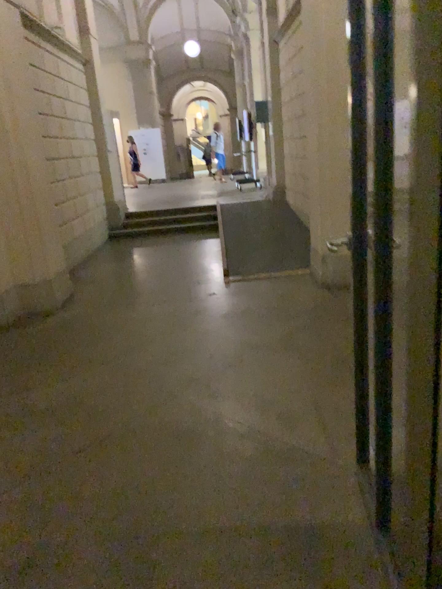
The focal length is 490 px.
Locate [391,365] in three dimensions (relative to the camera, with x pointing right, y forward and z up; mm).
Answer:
(420, 1199, -191)

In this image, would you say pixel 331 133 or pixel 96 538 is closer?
pixel 96 538

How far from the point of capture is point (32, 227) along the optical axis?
15.9 feet

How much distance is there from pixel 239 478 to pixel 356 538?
577 millimetres

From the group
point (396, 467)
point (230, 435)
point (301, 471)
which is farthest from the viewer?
point (230, 435)

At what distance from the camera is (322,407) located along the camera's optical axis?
2.68 m

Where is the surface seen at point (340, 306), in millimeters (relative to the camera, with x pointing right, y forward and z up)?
(1047, 4238, -156)

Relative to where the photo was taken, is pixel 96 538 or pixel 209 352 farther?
pixel 209 352

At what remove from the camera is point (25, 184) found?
182 inches

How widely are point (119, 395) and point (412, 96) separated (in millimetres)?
2498

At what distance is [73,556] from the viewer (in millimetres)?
1824

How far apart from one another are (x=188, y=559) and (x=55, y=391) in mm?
1705

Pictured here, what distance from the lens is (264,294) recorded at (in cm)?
469

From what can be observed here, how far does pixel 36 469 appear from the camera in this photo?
7.81ft

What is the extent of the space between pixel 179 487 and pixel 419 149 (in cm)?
173

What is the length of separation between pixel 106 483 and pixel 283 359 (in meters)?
1.50

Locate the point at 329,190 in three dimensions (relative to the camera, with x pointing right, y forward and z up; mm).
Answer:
(1021, 4570, 908)

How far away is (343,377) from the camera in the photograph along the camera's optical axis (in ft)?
9.84

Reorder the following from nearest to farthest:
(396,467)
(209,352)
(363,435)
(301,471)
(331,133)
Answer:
1. (396,467)
2. (363,435)
3. (301,471)
4. (209,352)
5. (331,133)

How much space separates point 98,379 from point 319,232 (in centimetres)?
264

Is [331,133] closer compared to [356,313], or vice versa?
[356,313]

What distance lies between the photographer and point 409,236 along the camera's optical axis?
1087mm

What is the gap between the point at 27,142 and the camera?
4.64 metres
